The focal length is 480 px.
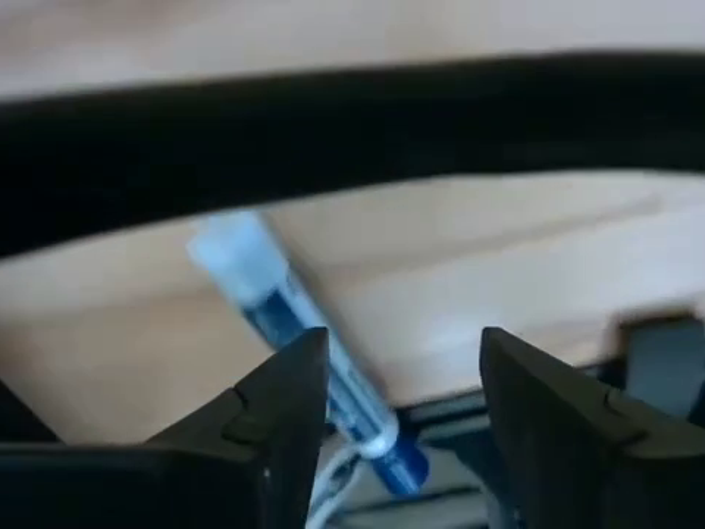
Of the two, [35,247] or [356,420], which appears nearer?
[35,247]

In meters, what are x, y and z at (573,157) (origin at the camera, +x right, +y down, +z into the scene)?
(0.055, -0.026, 0.117)

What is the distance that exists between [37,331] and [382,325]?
0.102 m

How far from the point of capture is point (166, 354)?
0.489 feet

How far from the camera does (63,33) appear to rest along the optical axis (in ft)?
0.321

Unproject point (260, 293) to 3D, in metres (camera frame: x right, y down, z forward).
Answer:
(-0.025, 0.008, 0.130)

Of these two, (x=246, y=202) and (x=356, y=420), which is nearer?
(x=246, y=202)

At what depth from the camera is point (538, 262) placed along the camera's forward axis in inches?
5.31

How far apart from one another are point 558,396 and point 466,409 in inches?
3.98

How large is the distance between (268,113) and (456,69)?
0.043 metres

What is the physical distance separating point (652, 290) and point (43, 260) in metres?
0.175

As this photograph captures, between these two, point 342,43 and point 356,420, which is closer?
point 342,43

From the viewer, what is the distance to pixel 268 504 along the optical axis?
6.2 centimetres

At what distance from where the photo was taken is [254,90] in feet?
0.347

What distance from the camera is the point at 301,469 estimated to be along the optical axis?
3.19 inches

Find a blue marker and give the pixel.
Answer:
(338, 362)

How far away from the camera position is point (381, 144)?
113 mm

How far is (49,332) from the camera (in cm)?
14.2
